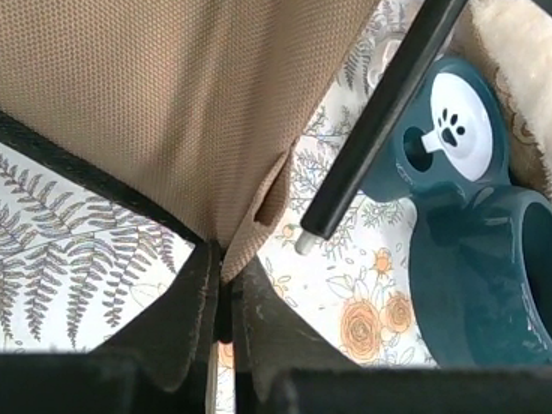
[request] How far off is point (56, 231) from whoever took this picture?
[reply] 0.281 meters
[request] How far off is point (345, 297) from whoever took this picture?
[reply] 0.401 meters
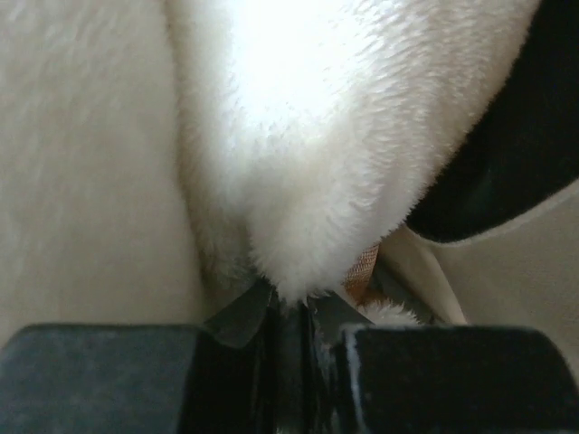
[request] How far off is point (288, 306) from whoever took this picture?
[reply] 0.104 meters
[request] How far off is point (359, 146) from whoever took this picture?
[reply] 0.100 meters
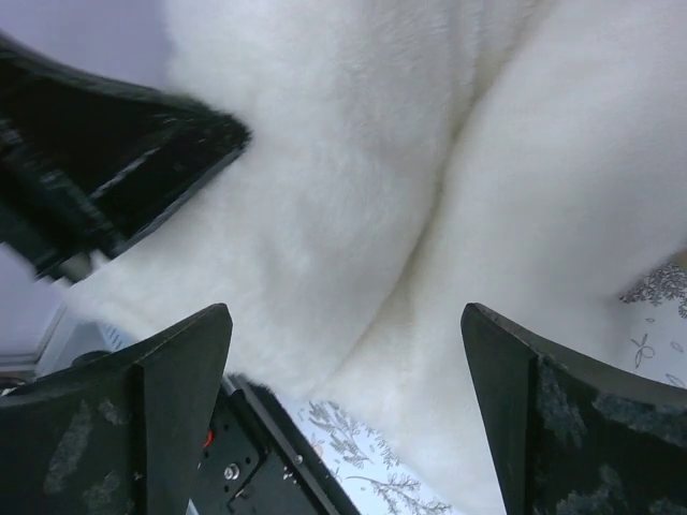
[request] How far off is point (204, 494) from whoever took this picture?
[reply] 0.410 meters
[request] How far off is point (108, 338) from whoever took this picture?
[reply] 0.544 meters
